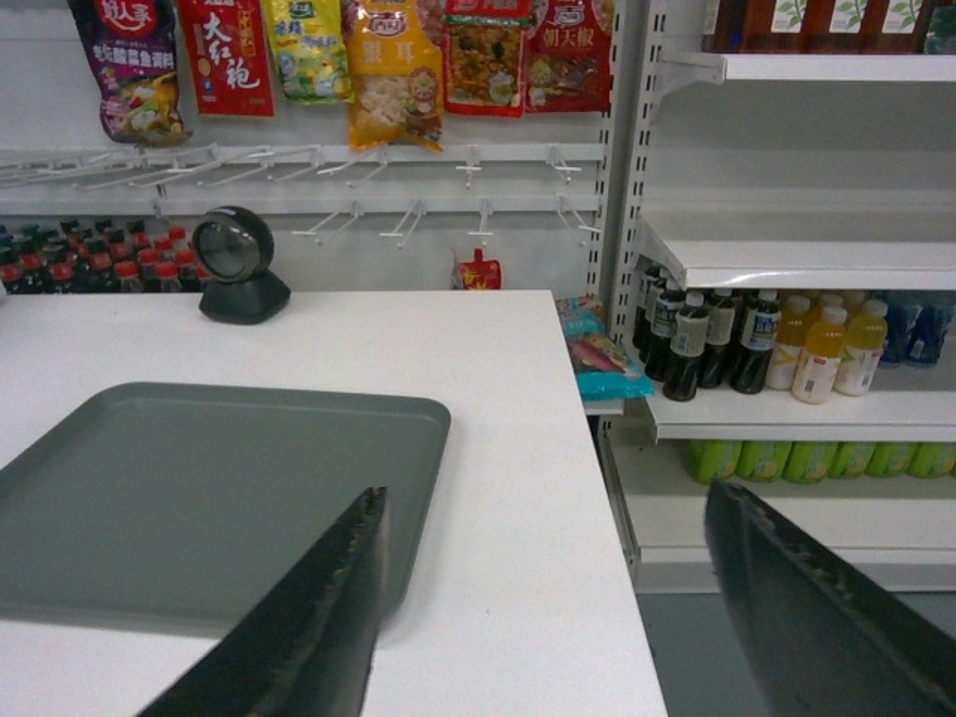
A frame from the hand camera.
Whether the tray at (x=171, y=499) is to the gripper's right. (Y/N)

N

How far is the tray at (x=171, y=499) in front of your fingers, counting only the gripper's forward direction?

10.5 inches

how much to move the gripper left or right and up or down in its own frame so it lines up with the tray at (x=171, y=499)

left by 10.2 inches, down by 9.7 inches

